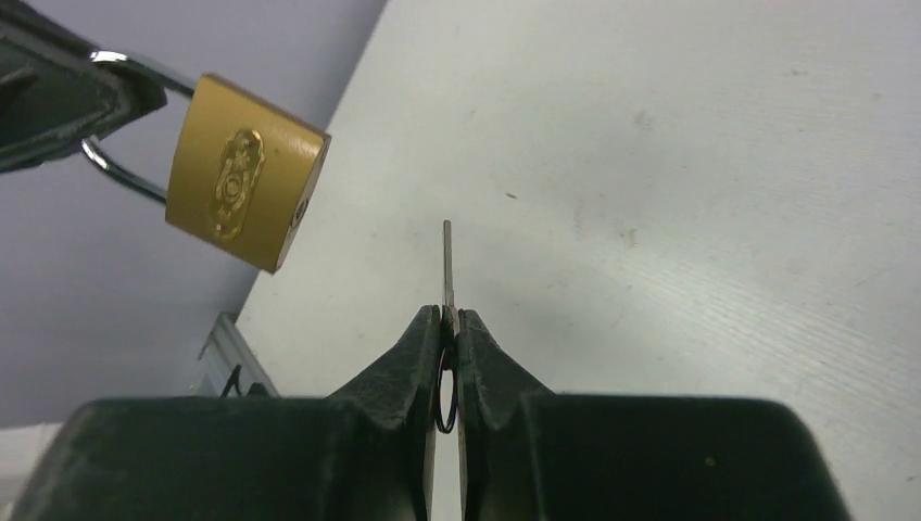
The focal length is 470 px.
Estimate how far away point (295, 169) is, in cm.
17.5
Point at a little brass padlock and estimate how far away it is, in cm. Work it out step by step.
Pixel: (251, 152)
Opposite edges: (178, 144), (307, 203)
Size in pixels = sqrt((307 - 178)**2 + (203 - 144)**2) = 142 px
True size ~ 5.0 cm
Distance = focal length * true size / size in pixels = 470 * 5.0 / 142 = 16.5 cm
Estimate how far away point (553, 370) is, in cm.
36.9
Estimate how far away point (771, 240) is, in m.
0.296
